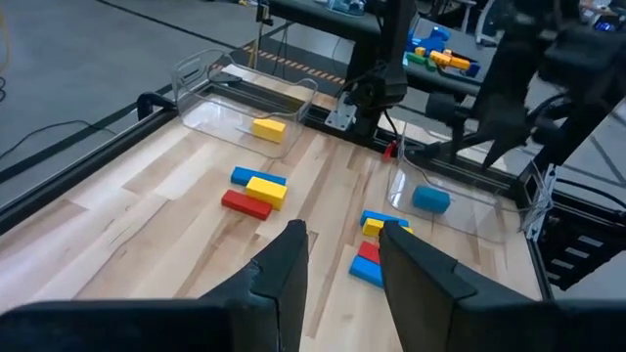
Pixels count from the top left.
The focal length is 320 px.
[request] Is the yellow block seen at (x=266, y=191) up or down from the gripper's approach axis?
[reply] It's down.
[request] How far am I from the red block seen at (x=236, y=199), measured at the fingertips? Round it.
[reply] 16 inches.
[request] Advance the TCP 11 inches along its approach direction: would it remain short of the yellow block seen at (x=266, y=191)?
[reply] yes
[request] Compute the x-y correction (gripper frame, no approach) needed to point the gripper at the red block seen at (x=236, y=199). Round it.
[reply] The gripper should go 5 inches to the left and 6 inches down.
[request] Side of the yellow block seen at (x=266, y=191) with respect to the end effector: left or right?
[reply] I'd say left.
